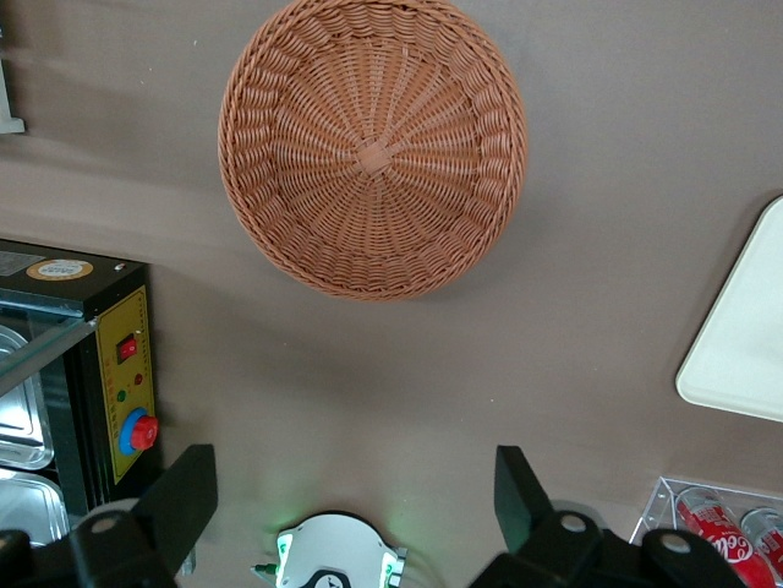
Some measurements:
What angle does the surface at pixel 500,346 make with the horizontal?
0°
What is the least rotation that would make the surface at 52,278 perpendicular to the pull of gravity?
90°
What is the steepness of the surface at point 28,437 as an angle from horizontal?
5°
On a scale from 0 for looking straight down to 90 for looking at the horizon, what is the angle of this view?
23°
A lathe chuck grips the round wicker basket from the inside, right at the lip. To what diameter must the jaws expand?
27.6 cm
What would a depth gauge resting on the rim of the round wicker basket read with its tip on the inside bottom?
4.5 cm
